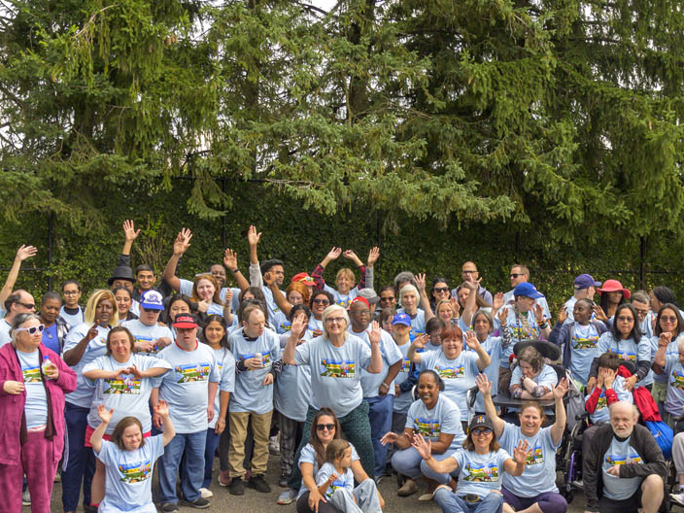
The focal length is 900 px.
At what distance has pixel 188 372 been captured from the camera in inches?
298

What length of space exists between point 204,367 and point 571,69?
10045 mm

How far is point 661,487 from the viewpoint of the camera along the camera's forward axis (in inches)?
255

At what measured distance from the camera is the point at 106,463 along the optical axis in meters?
6.87

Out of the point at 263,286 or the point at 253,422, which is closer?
the point at 253,422

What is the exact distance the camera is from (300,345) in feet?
27.3

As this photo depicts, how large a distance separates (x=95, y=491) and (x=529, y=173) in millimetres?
9235

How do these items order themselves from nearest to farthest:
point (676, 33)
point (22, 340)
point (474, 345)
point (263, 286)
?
1. point (22, 340)
2. point (474, 345)
3. point (263, 286)
4. point (676, 33)

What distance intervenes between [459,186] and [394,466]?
641cm

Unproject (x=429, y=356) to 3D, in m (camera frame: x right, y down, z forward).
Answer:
(0.82, 0.93, 8.27)

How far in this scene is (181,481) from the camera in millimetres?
7915

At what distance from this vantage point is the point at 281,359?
8297 mm

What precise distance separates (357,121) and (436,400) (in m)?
7.14

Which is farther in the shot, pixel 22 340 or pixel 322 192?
pixel 322 192

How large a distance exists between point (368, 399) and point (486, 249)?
909 centimetres

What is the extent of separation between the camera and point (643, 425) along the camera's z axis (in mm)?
7054

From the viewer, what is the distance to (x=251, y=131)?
13.1m

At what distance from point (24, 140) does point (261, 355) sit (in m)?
7.63

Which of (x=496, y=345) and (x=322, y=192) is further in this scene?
(x=322, y=192)

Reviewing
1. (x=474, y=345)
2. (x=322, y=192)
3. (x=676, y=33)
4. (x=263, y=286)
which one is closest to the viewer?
(x=474, y=345)

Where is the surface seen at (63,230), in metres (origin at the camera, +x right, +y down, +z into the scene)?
(-4.11, -0.37, 13.94)

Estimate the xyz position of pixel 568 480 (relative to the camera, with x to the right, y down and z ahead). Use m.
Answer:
(2.01, 1.98, 7.71)

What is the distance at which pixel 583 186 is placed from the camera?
1464 centimetres
